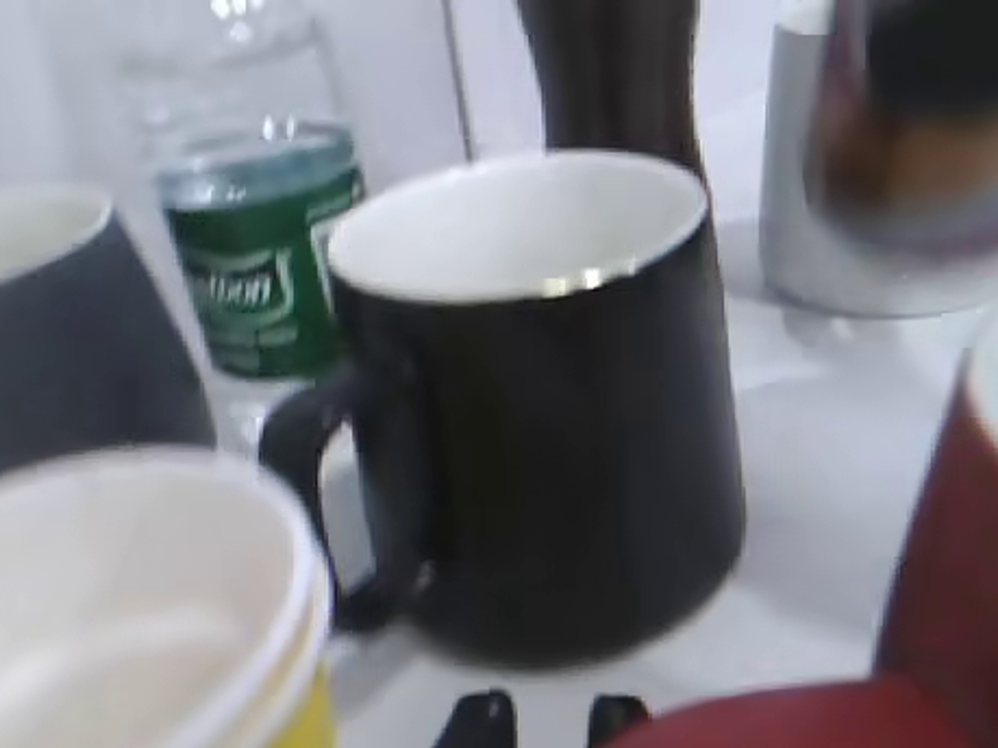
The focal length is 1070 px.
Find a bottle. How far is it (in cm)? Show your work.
Pixel: (227, 81)
Opposite edges: (170, 226), (359, 173)
Span in the image = √((359 - 170)² + (226 - 173)²) = 196 px
Real span ≈ 5.2 cm
Distance = focal length · real span / span in the image = 1070 · 5.2 / 196 = 28.4 cm
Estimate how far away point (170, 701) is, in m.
0.165
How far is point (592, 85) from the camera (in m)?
0.338
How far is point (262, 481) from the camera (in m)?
0.150
